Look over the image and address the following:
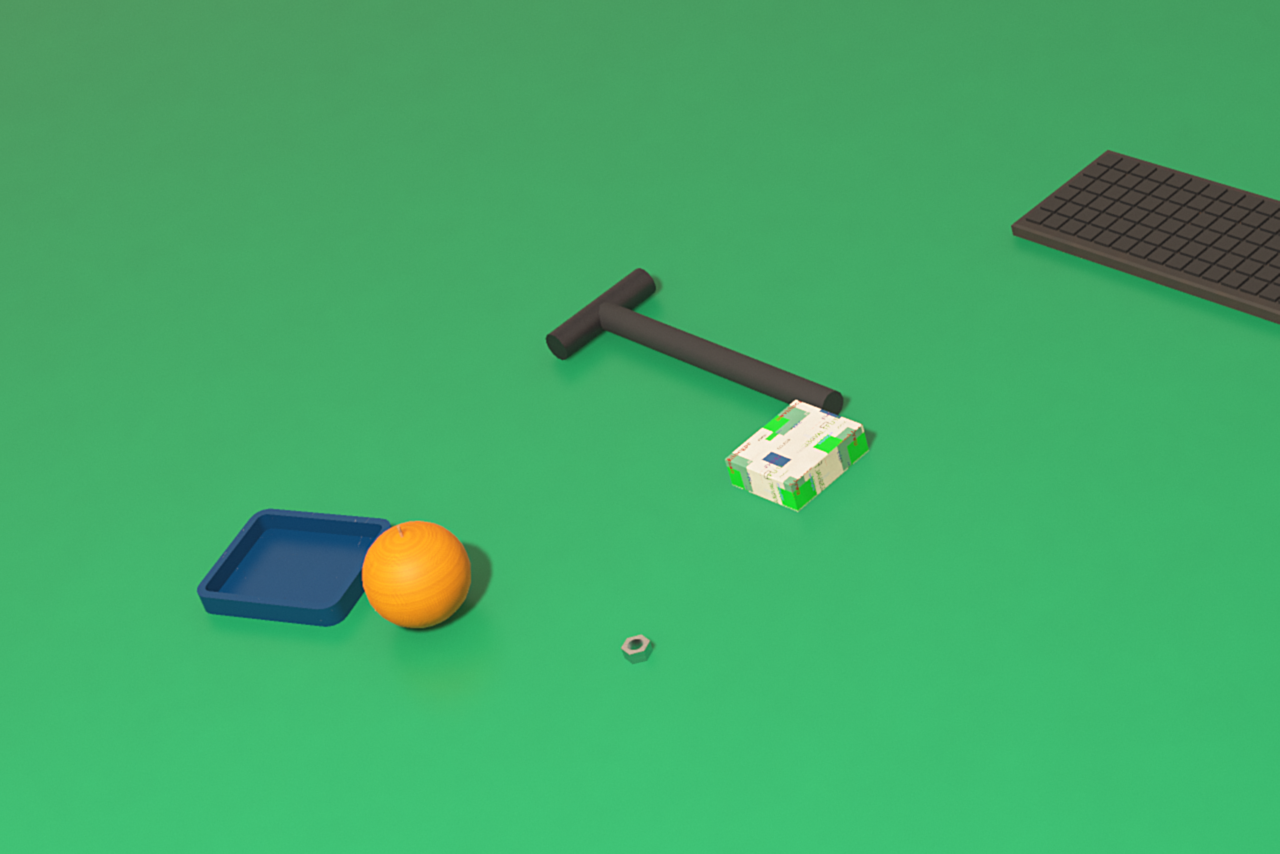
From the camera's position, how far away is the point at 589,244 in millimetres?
2581

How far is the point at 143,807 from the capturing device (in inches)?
82.56

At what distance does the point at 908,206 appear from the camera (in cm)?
249.7

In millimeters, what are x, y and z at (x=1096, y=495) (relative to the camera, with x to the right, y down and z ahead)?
(343, 52, 2110)

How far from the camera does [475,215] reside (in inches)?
105.30

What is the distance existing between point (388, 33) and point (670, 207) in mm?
574

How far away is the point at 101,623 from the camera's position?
7.538ft

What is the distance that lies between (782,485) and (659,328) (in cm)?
26.8

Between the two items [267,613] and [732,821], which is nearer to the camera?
[732,821]

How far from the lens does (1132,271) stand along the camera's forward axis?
2320mm

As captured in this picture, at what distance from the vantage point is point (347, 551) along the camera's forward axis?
2.287 meters

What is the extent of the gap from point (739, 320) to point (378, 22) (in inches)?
32.25

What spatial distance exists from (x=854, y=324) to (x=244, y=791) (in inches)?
25.99

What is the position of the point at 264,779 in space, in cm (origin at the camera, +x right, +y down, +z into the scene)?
(-27.9, 26.2, 208.8)

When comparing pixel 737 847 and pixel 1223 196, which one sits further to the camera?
pixel 1223 196

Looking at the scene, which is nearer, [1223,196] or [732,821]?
[732,821]

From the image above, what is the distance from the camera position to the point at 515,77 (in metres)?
2.878
